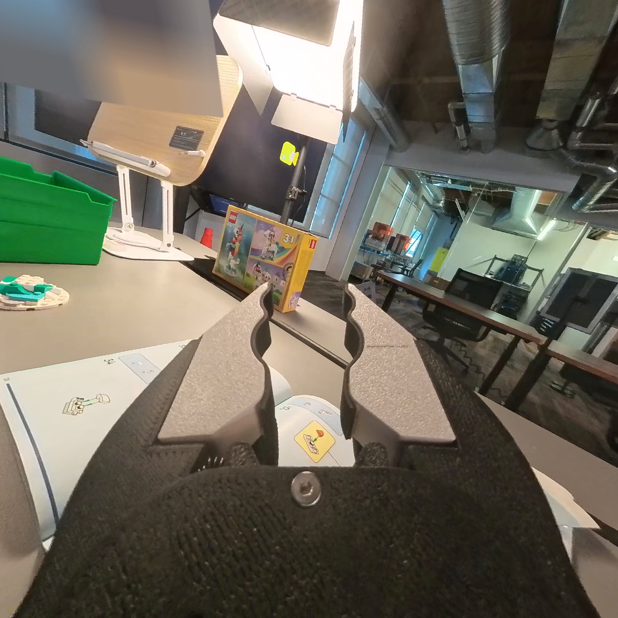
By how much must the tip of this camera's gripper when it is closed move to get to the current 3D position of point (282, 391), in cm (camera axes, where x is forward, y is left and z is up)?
(8.8, 2.5, -9.1)

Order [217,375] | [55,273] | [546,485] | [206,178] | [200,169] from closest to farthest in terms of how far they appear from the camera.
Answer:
[217,375] → [546,485] → [55,273] → [200,169] → [206,178]

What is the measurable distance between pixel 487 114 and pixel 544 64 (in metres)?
0.567

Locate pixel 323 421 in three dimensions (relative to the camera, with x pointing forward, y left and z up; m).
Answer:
(0.204, -0.011, -0.088)

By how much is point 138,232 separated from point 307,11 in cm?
55.4

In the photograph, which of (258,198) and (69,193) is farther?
(258,198)

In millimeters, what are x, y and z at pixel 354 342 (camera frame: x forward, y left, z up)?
(104, -18, -14)

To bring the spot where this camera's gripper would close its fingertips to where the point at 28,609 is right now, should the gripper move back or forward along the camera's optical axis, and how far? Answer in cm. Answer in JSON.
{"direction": "back", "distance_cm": 11.3}

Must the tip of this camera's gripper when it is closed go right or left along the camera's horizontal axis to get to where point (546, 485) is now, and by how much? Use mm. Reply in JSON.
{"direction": "right", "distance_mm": 216}

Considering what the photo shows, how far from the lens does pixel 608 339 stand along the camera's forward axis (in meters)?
4.578

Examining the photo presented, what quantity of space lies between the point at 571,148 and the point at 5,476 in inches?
198.57

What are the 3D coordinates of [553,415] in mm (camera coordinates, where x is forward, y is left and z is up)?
(2468, -2330, -1013)

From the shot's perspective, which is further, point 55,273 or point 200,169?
point 200,169

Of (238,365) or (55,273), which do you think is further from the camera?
(55,273)

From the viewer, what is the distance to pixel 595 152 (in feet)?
10.903

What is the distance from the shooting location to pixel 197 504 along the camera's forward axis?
48 mm

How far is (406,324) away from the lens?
3.918 m

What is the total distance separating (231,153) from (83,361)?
180.1cm

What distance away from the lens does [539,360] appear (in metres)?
1.651

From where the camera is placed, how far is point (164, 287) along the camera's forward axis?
398 mm

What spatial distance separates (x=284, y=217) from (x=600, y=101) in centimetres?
381.1

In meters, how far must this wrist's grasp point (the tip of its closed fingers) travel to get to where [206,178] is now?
1.771

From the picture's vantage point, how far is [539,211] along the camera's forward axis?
486.7 centimetres

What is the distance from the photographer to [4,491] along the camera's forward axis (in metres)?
0.121

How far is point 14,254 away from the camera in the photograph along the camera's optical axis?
0.315m

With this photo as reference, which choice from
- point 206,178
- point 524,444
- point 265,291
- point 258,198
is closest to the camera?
point 265,291

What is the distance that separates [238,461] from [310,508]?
0.75 inches
